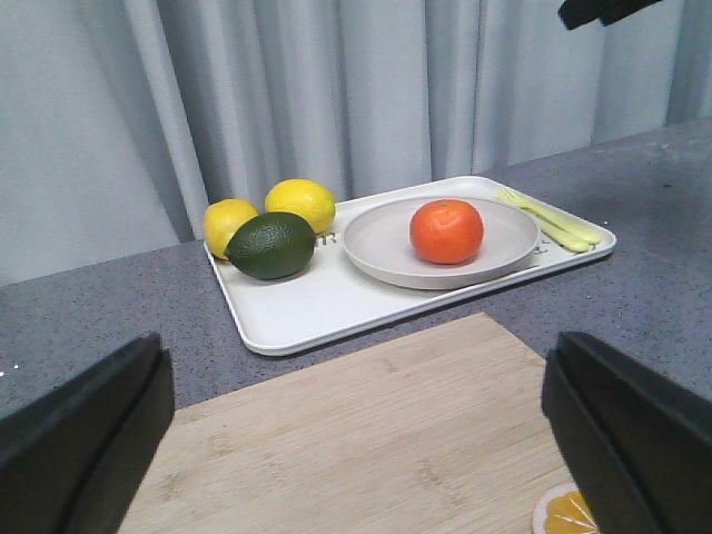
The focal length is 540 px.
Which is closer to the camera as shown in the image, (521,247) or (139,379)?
(139,379)

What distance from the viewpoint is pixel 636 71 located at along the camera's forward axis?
2.888ft

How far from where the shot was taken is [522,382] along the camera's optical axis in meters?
0.362

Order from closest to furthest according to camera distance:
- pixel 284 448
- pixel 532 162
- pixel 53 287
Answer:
pixel 284 448, pixel 53 287, pixel 532 162

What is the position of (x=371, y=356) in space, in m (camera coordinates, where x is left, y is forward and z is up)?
(-0.010, 0.399, -0.084)

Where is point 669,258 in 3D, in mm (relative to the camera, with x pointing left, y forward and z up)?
(-294, 519, -15)

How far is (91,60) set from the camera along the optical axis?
538 millimetres

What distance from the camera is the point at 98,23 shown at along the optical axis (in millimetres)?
539

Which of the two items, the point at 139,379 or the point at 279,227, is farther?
the point at 279,227

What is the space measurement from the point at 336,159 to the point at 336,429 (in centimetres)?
42.6

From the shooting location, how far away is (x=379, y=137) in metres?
0.726

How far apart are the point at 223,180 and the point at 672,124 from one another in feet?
2.515

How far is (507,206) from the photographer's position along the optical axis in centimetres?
60.7

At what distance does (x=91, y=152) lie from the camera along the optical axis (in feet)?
1.859

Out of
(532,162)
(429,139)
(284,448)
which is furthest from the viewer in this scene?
(532,162)

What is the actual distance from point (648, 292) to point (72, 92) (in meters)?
0.562

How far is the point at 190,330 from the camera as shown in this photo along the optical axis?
0.471m

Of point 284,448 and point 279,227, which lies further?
point 279,227

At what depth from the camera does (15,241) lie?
0.571 metres

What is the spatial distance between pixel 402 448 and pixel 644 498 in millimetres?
263

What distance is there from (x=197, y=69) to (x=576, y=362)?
0.602 metres

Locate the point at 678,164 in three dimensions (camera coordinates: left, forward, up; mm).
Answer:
(-443, 759, 108)

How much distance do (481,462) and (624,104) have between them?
780mm
